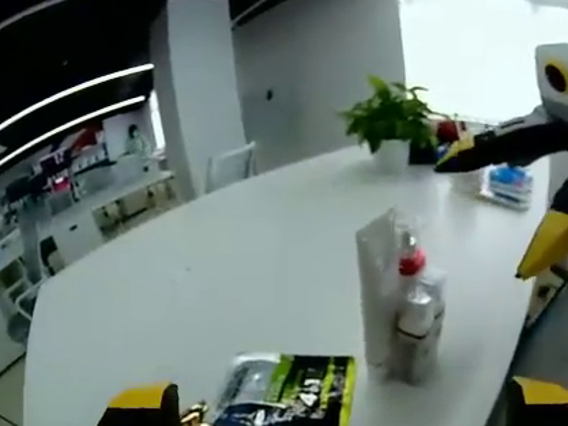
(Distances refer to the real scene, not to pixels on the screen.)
Between pixel [277, 34] and pixel [275, 17], what's the distance? Roughly is fine. Reply in plain English.
Answer: Looks like 0.2 meters.
From where this photo was taken, how far away is pixel [288, 33]? Roughly is fine. Reply in plain English.
Answer: Roughly 2.6 meters from the viewpoint.
Less than 1.1 meters from the camera: is that where pixel [326, 37] is? Answer yes or no.
Answer: No
i need the depth for pixel [248, 349]
Roughly is fine. Reply in plain English.
Answer: The camera is 0.4 meters from pixel [248, 349].
Work out which of pixel [474, 66] and pixel [535, 154] is closer to the camera. Reply in plain English.
Answer: I'd say pixel [535, 154].
